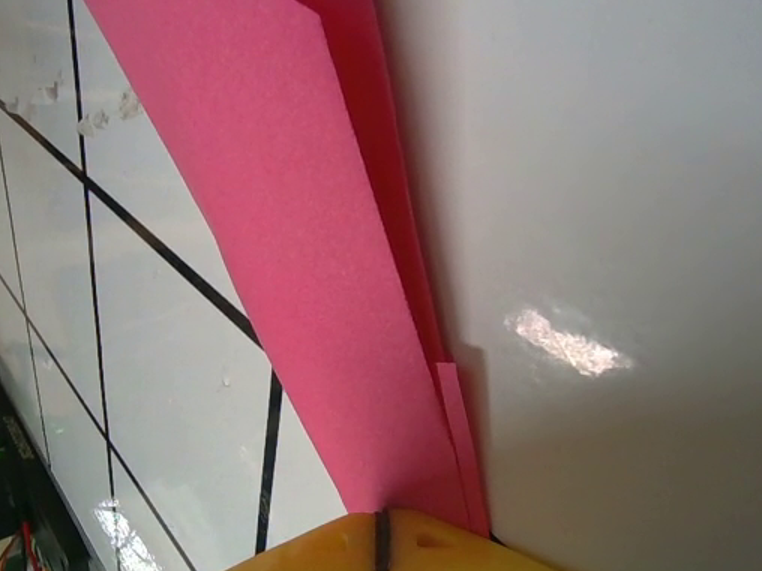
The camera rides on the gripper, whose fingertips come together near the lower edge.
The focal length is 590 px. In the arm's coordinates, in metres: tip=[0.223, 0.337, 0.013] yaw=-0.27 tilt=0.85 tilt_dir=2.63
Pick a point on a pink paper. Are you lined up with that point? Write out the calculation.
Pink paper: pixel (224, 57)
Spot straight below the gripper: (403, 534)
Offset right in the picture ~ -0.022 m
Offset up in the picture ~ 0.074 m
Picture right, in the arm's axes = (cos(yaw), sin(yaw)) = (cos(-0.27), sin(-0.27)) = (0.964, -0.267)
Picture up, in the arm's axes = (-sin(yaw), cos(yaw)) = (0.267, 0.964)
Move = offset right * picture right + offset up * picture up = -0.022 * (0.964, -0.267) + 0.074 * (0.267, 0.964) = (-0.001, 0.077) m
Target = tip + move = (0.223, 0.337) + (-0.001, 0.077) = (0.222, 0.414) m
Distance to move = sqrt((-0.001)**2 + 0.077**2) = 0.077 m
Lined up (within 0.02 m)? 0.077 >= 0.02, so no
